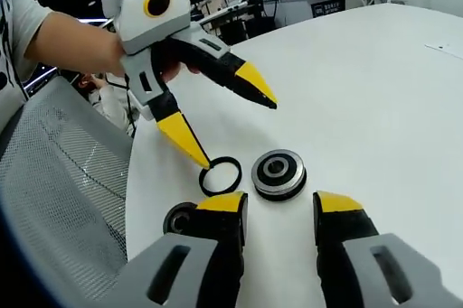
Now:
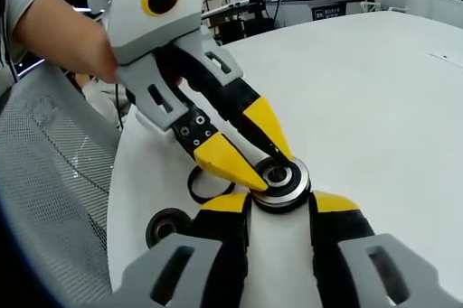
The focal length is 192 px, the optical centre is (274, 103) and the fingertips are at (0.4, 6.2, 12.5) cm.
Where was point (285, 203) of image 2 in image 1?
[283, 191]
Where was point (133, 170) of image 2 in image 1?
[148, 170]
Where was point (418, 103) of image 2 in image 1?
[413, 95]
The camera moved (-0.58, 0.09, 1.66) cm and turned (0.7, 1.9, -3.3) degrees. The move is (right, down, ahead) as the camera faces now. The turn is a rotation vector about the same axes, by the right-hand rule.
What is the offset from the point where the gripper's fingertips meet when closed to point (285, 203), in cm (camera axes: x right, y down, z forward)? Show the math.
Same point in image 1: (283, 191)
Lens distortion: too large to triangulate
Depth ≈ 11.0 cm
Right of the camera ≈ 0.7 cm
Down from the camera ≈ 6.4 cm
From the fingertips = (right, down, depth) - fingertips = (0.7, 6.4, 11.0) - (0.4, 6.2, 12.5) = (0.3, 0.2, -1.5) cm
Between the fingers? yes
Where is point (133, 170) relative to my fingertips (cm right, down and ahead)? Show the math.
Same point in image 1: (148, 170)
Lens distortion: too large to triangulate
Depth ≈ 16.6 cm
Right of the camera ≈ -16.3 cm
Down from the camera ≈ 7.7 cm
From the fingertips = (right, down, depth) - fingertips = (-16.3, 7.7, 16.6) - (0.4, 6.2, 12.5) = (-16.7, 1.5, 4.1) cm
Between the fingers? no
